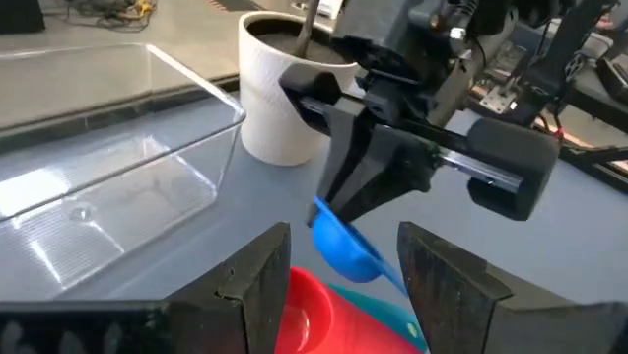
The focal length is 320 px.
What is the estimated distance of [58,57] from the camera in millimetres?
275

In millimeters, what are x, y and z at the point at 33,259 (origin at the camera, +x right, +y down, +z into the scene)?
(-201, 59, 227)

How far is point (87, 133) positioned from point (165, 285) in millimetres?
197

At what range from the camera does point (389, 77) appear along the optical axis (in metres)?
0.194

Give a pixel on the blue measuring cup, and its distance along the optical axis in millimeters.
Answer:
[342,248], 177 millimeters

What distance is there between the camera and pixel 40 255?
9.05 inches

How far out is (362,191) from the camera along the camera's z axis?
0.193 meters

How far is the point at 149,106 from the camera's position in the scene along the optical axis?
1.264ft

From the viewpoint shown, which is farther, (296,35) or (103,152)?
(296,35)

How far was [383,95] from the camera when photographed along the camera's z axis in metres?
0.195

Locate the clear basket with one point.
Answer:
[106, 181]

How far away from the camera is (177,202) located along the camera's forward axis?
299 millimetres

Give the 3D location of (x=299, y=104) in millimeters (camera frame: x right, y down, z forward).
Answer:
(-12, -59, 261)

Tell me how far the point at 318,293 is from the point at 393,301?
4.87 inches

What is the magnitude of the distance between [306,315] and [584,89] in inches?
42.86

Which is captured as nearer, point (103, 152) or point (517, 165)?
point (517, 165)

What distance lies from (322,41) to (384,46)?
240 millimetres

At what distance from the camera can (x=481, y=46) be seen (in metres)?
0.207
